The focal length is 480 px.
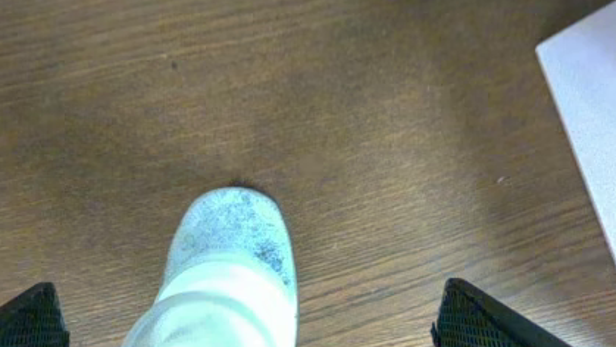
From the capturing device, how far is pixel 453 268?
0.270m

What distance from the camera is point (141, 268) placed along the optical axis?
0.852 feet

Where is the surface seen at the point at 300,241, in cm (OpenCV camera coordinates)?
(-0.5, 3.7, 26.5)

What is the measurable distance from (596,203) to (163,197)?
23.1 centimetres

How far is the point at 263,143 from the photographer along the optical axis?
0.267 meters

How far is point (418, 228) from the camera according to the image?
270 millimetres

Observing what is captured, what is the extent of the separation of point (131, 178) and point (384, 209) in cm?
14.2

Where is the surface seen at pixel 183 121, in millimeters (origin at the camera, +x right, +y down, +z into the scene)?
(-71, -30, 265)

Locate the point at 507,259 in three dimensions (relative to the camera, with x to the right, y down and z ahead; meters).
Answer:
(0.106, 0.045, 0.272)

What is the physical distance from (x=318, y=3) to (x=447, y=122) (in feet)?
0.327

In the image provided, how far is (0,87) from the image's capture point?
260 millimetres

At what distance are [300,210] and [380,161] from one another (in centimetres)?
5.2

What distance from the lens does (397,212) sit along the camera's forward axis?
10.60 inches

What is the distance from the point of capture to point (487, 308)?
0.276ft

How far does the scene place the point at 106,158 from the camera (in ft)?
0.857

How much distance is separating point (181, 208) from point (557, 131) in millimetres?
212

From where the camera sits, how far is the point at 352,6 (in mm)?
274

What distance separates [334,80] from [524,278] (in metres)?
0.147
